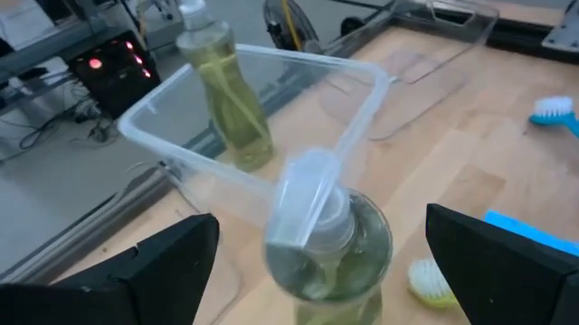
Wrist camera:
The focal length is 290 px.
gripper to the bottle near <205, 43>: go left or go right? left
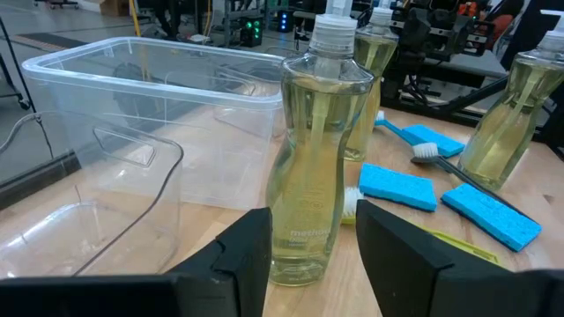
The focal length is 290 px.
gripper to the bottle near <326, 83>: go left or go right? right
